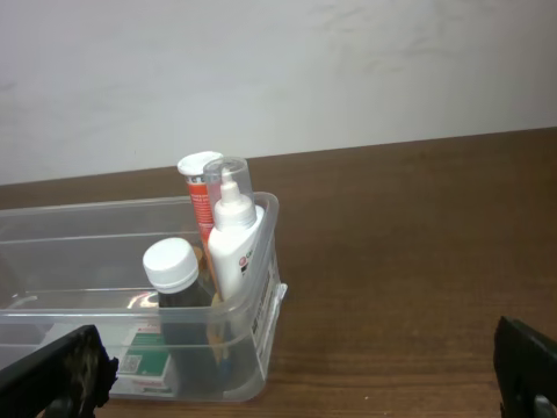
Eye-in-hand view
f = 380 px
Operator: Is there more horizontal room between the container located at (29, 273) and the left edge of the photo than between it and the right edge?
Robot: no
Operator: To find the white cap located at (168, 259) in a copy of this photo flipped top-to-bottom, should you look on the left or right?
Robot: left
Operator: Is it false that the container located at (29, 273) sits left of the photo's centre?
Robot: no
